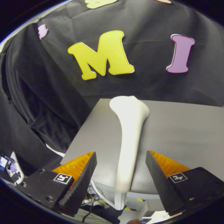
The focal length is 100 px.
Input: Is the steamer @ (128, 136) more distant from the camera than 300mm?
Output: no
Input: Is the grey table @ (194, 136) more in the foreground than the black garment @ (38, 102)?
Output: yes
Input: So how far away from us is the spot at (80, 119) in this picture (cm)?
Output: 34.0cm
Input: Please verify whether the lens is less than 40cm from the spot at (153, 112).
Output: yes
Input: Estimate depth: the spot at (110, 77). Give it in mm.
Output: 640mm
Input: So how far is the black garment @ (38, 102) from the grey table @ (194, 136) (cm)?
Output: 43.1cm
